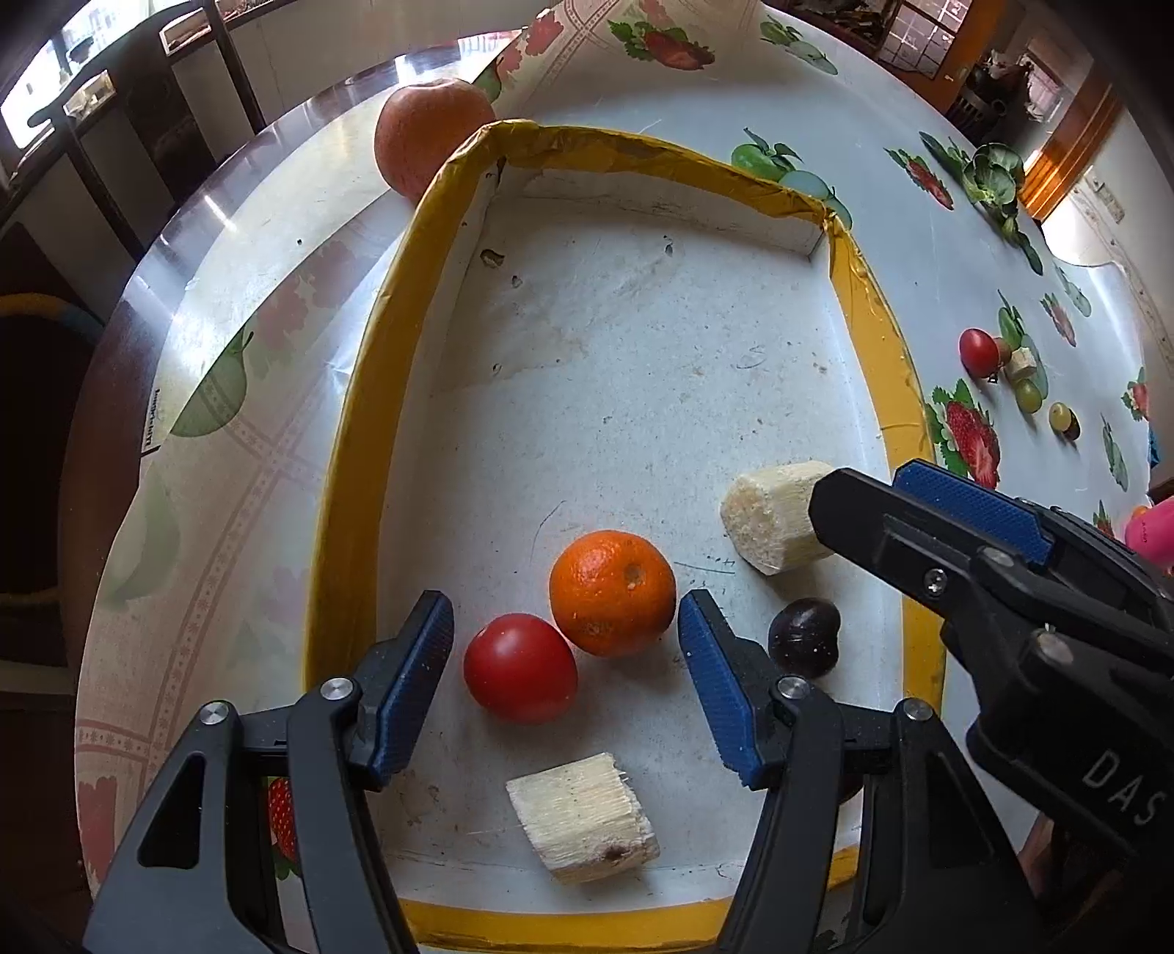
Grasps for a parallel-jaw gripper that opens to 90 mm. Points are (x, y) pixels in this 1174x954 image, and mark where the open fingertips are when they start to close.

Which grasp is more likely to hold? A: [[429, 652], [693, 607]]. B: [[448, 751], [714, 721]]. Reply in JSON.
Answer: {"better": "A", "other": "misses"}

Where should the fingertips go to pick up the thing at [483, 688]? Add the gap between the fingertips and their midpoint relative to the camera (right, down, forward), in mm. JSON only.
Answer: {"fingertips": [[505, 568], [637, 697]], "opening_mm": 57, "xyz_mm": [2, 46, 129]}

